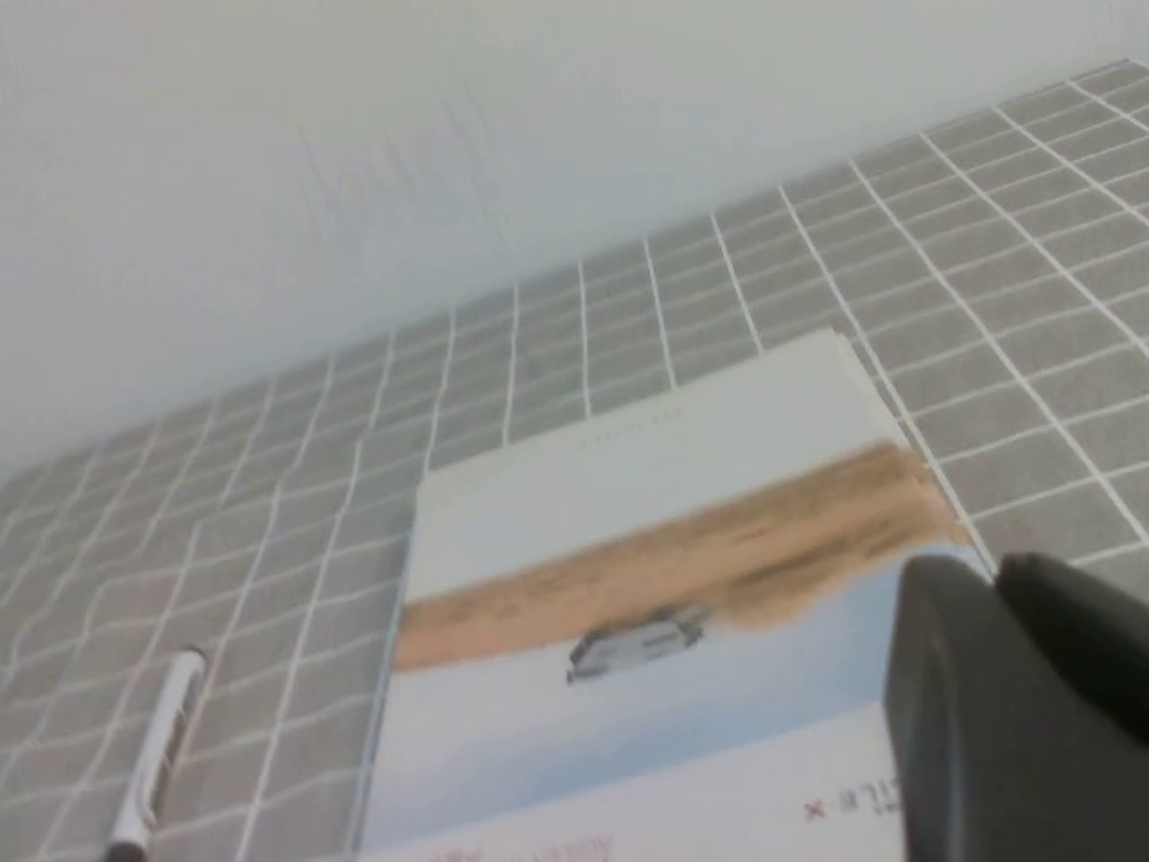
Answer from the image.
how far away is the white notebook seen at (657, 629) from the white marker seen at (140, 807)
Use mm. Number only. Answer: 216
